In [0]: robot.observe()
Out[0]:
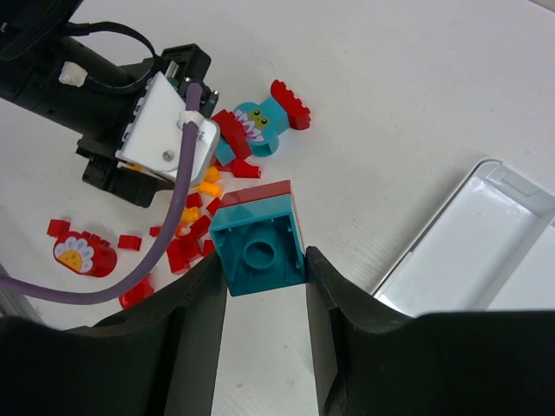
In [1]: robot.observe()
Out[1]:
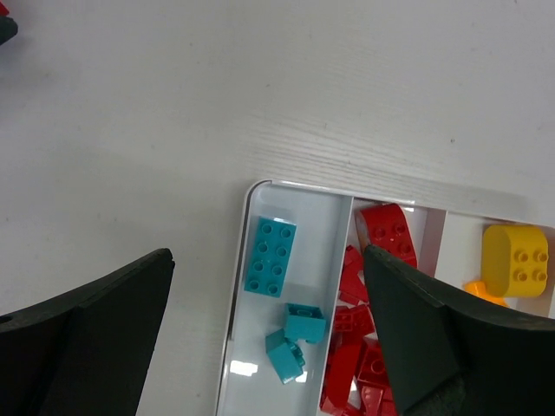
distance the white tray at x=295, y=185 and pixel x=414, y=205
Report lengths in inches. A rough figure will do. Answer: approximately 4 inches
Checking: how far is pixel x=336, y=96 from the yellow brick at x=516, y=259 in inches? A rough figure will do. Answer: approximately 8 inches
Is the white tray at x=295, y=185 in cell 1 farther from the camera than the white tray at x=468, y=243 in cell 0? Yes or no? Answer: no
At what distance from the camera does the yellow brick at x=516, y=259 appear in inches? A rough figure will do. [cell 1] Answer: approximately 11 inches
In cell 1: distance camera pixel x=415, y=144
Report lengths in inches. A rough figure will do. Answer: approximately 12 inches
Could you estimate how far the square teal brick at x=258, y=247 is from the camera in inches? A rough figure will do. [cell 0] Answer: approximately 5 inches
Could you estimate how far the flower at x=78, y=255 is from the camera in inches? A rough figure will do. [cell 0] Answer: approximately 15 inches
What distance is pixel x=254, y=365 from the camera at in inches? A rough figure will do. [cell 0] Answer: approximately 14 inches
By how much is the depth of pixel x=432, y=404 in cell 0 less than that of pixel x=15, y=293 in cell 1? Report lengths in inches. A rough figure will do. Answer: 11 inches
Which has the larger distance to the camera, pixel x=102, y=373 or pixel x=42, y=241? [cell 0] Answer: pixel x=42, y=241
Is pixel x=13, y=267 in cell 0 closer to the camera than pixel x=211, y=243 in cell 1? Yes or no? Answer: no
